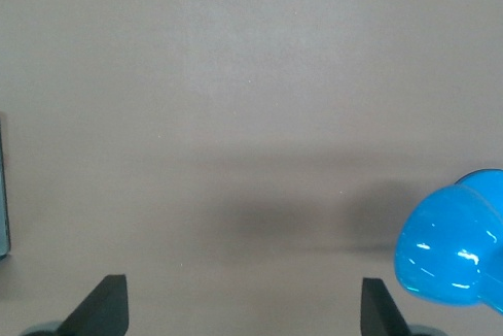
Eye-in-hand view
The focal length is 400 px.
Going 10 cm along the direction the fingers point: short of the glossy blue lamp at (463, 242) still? Yes
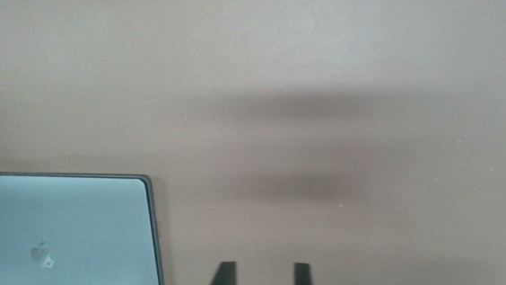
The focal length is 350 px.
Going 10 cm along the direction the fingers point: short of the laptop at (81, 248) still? Yes
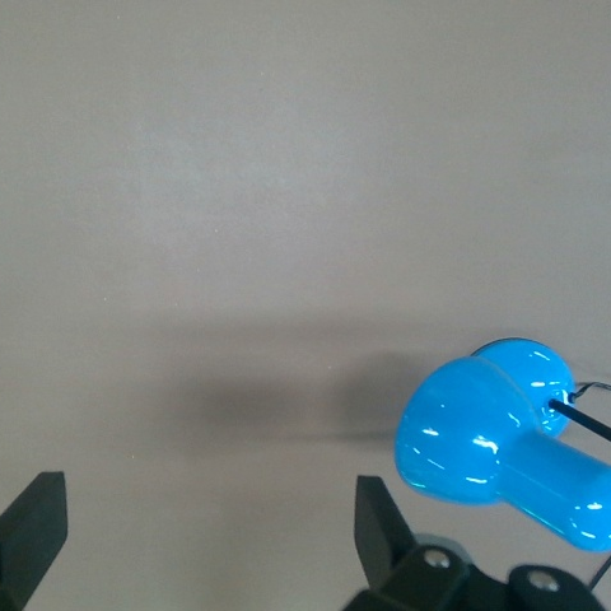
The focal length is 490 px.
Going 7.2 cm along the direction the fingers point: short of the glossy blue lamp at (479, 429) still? Yes
